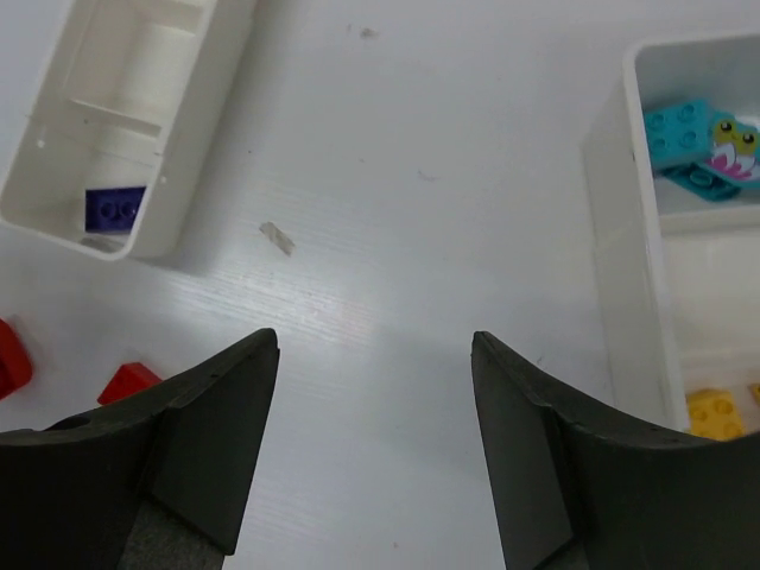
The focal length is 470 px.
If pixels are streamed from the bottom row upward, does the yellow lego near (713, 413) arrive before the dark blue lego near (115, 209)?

Yes.

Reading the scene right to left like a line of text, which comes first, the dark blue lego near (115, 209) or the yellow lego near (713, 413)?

The yellow lego.

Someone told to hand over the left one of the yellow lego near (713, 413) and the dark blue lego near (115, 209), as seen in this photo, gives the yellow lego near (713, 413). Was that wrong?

Yes.

